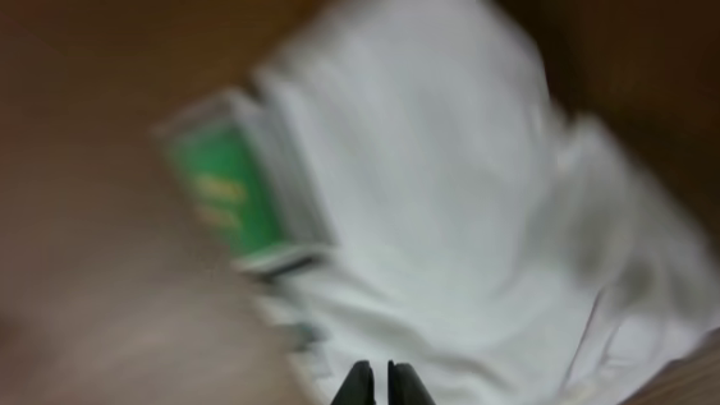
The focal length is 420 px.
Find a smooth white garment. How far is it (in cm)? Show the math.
Position in the image: (523, 276)
Edge pixels: (320, 346), (582, 118)
Span in the image = sqrt((582 - 320)**2 + (346 - 118)**2) = 347 px
Real span ~ 14.9 cm
Distance = focal length * real span / span in the image = 420 * 14.9 / 347 = 18.0 cm
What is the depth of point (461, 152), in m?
0.169
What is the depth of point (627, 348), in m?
0.167
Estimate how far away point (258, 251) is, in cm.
19.1
